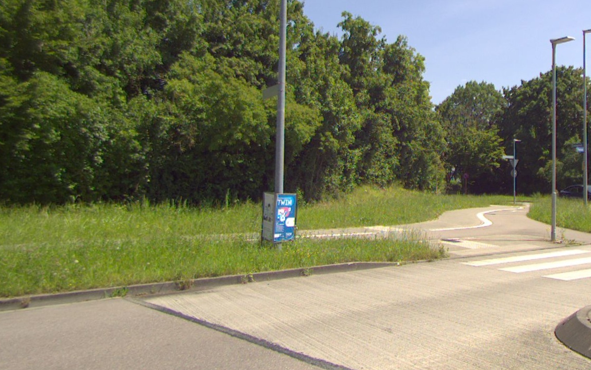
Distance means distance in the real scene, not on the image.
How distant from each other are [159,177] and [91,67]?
402 cm

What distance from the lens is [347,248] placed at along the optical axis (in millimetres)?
9913

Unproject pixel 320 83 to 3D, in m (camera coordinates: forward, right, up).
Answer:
(21.61, 1.09, 4.07)

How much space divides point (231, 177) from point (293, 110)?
11.3 ft

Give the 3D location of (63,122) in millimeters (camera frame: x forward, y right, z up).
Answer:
(17535, -7201, 1905)

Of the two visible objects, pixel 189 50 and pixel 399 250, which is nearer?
pixel 399 250

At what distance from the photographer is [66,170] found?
17479 mm

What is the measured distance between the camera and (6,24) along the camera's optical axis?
605 inches

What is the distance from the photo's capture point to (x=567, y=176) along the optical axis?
58785 millimetres

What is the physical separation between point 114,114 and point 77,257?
394 inches

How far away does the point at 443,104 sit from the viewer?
70.0m

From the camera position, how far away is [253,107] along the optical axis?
59.8 feet

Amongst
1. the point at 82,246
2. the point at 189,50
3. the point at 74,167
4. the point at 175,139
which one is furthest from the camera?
the point at 189,50

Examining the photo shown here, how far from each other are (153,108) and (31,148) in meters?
3.60

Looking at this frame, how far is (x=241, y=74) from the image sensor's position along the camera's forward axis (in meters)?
21.3

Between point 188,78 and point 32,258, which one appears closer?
point 32,258

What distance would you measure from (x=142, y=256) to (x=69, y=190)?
9.79m

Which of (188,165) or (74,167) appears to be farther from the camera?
(188,165)

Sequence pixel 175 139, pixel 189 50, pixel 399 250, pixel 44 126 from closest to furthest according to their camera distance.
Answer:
pixel 399 250
pixel 44 126
pixel 175 139
pixel 189 50

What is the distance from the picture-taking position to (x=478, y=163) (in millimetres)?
69599

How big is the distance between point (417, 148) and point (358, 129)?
6.65 m

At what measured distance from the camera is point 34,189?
55.7 feet

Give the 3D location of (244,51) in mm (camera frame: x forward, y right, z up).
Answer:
(22886, -2134, 5616)
